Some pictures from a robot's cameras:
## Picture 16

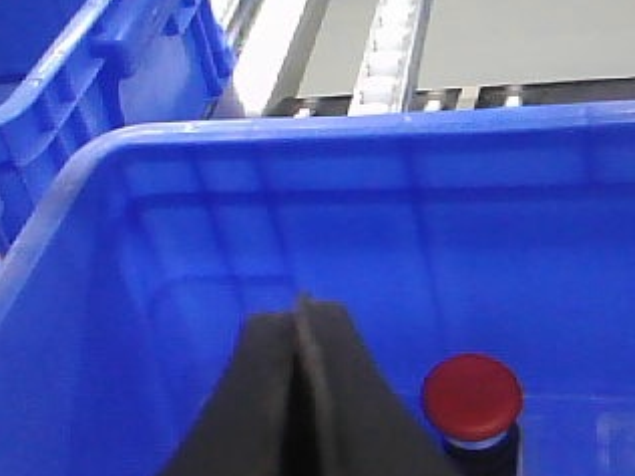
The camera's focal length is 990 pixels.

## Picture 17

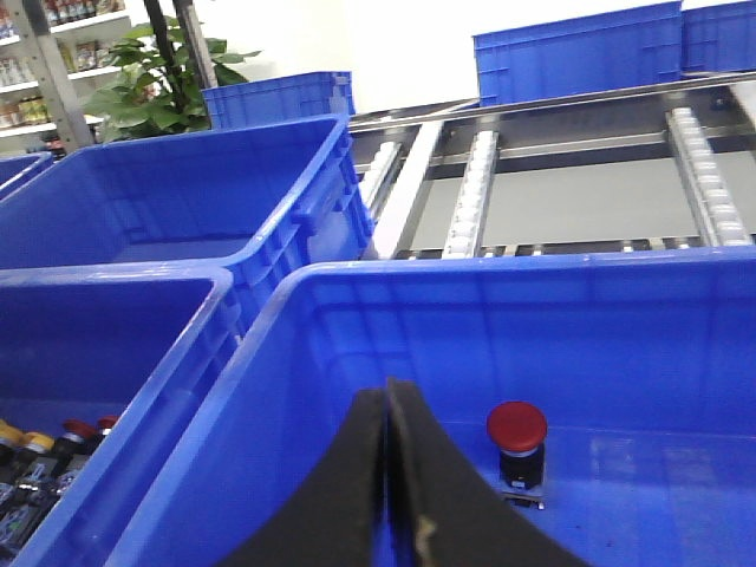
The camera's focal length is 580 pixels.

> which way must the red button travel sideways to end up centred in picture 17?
left
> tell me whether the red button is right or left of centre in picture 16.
right
